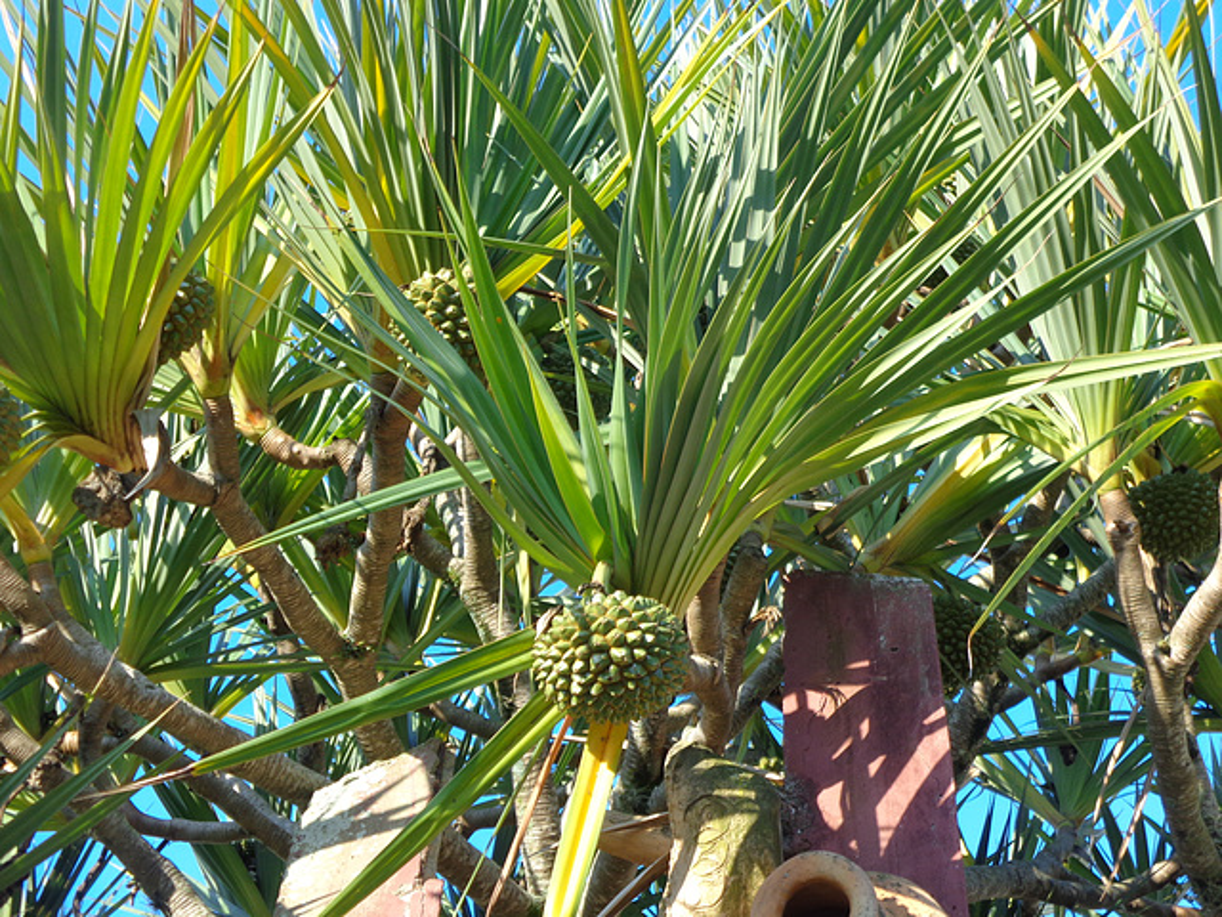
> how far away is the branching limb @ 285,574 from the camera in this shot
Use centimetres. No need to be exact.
288 cm
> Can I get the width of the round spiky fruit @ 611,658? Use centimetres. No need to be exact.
18 cm
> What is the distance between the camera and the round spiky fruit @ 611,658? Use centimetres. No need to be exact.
210 cm
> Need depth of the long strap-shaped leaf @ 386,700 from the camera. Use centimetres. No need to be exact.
217 cm
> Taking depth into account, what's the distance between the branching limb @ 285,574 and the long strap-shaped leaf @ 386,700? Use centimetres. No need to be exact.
76 cm
